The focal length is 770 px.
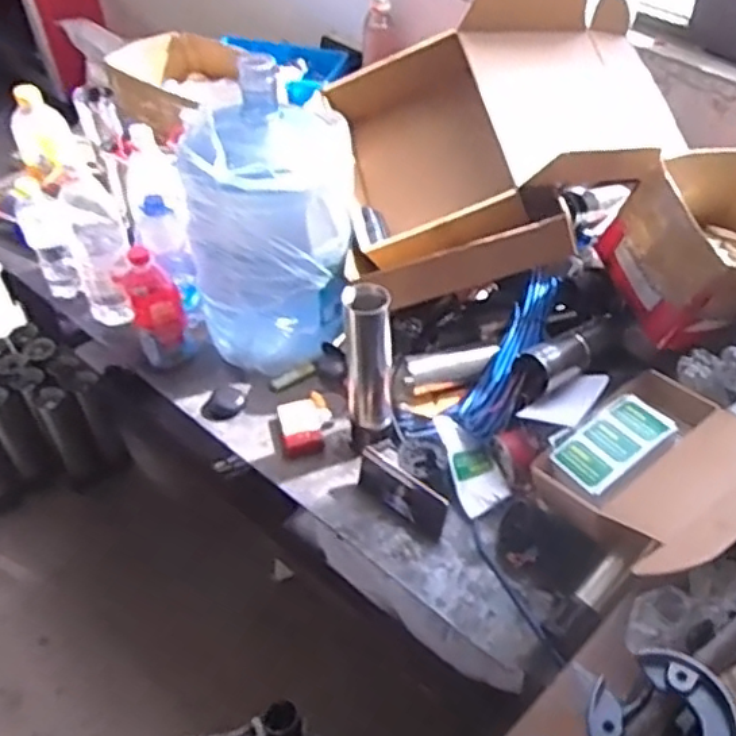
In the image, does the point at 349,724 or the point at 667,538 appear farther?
the point at 349,724

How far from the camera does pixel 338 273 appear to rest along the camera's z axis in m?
1.335

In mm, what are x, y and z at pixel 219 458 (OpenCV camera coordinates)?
(-339, 215, 1969)

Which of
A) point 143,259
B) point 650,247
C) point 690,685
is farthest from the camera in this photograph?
point 143,259

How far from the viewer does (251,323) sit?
134.7cm

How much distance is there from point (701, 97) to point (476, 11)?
51.7cm

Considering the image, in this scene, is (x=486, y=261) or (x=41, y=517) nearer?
(x=486, y=261)

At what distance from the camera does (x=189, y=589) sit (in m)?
1.839

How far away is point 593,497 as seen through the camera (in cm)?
103.1

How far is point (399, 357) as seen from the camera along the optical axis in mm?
1317

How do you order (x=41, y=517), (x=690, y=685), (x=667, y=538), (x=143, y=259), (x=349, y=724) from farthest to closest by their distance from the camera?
(x=41, y=517), (x=349, y=724), (x=143, y=259), (x=667, y=538), (x=690, y=685)

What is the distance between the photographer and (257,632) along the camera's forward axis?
1.769m

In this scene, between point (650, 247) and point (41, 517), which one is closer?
point (650, 247)

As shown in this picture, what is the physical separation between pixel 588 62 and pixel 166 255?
0.850m

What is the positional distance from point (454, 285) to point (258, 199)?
0.332m

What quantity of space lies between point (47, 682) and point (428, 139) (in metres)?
1.337

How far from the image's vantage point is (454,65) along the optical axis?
1.428 m

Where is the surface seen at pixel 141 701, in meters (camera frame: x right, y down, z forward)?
(-0.442, 0.677, 1.694)

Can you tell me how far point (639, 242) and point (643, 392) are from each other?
0.248m

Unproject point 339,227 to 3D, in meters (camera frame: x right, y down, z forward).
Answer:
(-0.036, -0.232, 1.293)

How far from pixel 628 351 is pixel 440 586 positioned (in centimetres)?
50.6

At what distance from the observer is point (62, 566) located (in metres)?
1.872

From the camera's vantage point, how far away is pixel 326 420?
1.325 metres
